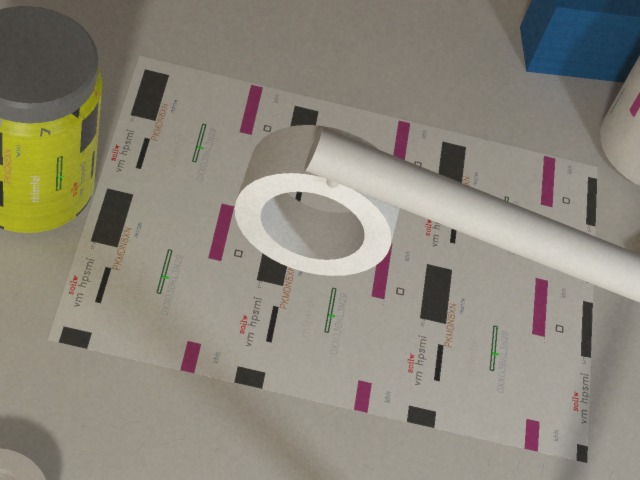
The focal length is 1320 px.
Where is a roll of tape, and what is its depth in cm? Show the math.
Pixel: (301, 224)
Edge pixels: (244, 177), (395, 222)
Size in pixels = sqrt((395 - 244)^2 + (222 - 177)^2) = 158 px
Real size ≈ 4.6 cm
Distance = focal length * real size / size in pixels = 1320 * 4.6 / 158 = 38.4 cm
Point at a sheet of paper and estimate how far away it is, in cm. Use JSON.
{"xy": [325, 336], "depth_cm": 73.0}
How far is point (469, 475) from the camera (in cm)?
69.9
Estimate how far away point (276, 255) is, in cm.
41.1
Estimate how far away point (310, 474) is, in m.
0.68
